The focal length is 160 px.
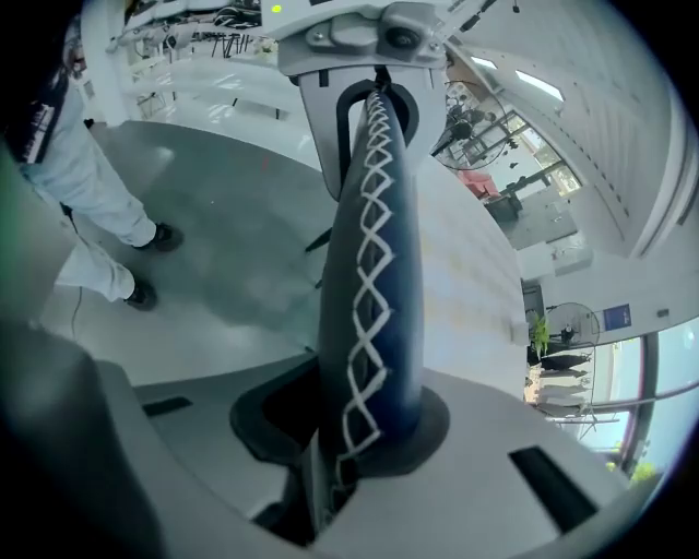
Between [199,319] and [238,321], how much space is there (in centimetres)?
19.7

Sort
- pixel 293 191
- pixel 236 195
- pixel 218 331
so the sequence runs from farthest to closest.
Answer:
pixel 293 191
pixel 236 195
pixel 218 331

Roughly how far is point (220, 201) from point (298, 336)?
89.4 cm

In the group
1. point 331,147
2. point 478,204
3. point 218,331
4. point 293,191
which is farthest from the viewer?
point 293,191

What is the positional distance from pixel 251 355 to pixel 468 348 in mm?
889

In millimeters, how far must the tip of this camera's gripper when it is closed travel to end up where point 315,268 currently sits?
902

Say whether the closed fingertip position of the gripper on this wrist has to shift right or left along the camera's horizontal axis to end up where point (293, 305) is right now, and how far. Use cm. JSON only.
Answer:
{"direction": "left", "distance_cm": 29.3}

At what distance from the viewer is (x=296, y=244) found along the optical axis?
95.4 cm

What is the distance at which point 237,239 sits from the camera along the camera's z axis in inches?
30.62

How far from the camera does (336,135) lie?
0.099 m

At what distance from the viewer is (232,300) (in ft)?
2.353

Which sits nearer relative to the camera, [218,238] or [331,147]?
[331,147]

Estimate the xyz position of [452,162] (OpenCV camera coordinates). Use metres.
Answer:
(1.942, -2.110, 2.393)

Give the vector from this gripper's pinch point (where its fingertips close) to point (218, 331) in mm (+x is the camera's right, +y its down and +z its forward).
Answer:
(-618, 217, 550)

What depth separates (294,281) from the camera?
2.956 ft

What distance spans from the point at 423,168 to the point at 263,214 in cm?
91.1

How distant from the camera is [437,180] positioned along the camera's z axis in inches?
10.36

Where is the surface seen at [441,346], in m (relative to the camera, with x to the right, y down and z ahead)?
(0.100, 0.076, 0.154)

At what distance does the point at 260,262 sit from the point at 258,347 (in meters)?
0.445

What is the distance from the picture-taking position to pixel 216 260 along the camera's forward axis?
0.707 metres

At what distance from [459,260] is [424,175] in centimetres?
15.2

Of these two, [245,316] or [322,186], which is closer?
[245,316]

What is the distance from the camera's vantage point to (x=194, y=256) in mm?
651

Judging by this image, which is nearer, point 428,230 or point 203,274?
point 428,230

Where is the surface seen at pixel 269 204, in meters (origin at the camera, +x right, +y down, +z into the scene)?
(-0.483, -0.436, 0.909)

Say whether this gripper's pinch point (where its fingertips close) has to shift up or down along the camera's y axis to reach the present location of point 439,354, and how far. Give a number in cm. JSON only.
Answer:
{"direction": "down", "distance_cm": 3.0}

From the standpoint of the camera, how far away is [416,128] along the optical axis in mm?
86
